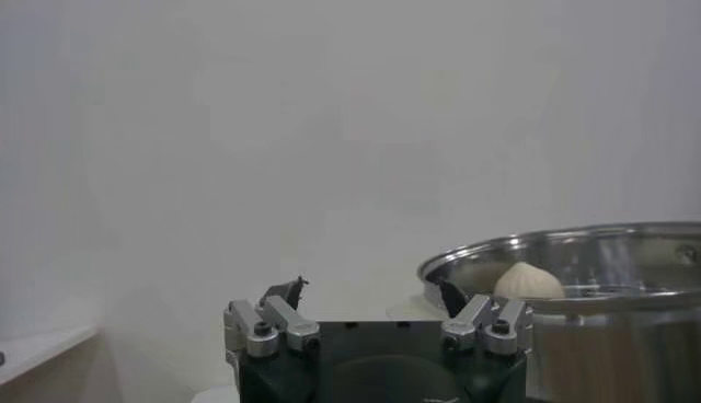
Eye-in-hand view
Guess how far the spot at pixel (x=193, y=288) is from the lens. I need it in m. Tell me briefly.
The estimated depth of the spot at pixel (x=193, y=288) from the camera is 0.687 m.
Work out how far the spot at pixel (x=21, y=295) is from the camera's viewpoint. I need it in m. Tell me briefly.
Along the camera's viewing axis, the spot at pixel (x=21, y=295) is 0.671 m out.
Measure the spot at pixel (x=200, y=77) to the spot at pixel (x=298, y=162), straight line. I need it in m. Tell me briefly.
The distance from the spot at pixel (x=200, y=77) to the spot at pixel (x=298, y=162) is 0.238 m.
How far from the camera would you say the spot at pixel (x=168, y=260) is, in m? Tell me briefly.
Along the camera's viewing axis, the spot at pixel (x=168, y=260) is 0.682 m out.
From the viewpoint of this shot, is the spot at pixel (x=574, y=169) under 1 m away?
yes
